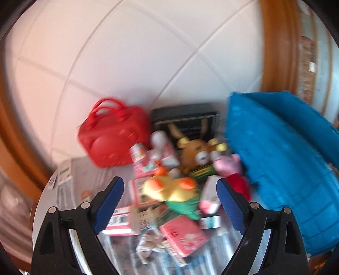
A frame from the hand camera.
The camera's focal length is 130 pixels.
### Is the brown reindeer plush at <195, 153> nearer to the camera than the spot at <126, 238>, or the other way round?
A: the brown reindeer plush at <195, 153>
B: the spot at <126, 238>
B

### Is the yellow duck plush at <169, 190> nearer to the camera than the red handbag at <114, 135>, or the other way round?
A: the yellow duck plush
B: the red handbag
A

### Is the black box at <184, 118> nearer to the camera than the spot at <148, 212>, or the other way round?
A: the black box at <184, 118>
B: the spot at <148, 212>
B

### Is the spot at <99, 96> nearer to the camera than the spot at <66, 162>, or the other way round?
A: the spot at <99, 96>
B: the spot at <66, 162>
A

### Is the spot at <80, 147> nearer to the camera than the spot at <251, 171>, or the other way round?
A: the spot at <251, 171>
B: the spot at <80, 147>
A

